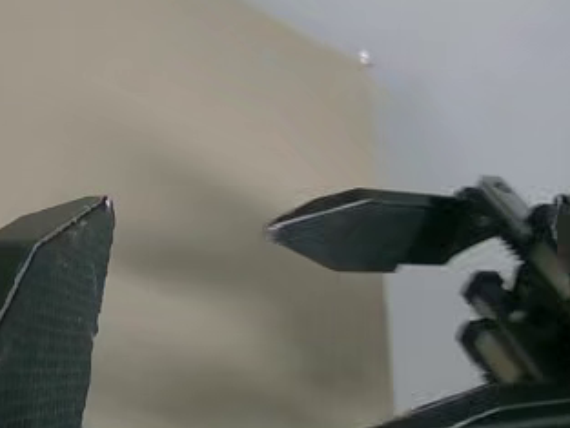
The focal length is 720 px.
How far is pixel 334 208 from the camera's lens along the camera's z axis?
218 millimetres

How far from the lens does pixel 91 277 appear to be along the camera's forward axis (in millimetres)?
97

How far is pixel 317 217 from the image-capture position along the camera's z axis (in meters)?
0.218

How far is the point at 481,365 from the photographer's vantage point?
0.745 ft

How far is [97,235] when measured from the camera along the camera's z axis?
0.100 meters

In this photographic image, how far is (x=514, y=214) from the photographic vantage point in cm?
22.1

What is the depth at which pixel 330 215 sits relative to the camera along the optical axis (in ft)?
0.717

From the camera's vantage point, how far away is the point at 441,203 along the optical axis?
22.9 cm

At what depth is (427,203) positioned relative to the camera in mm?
227
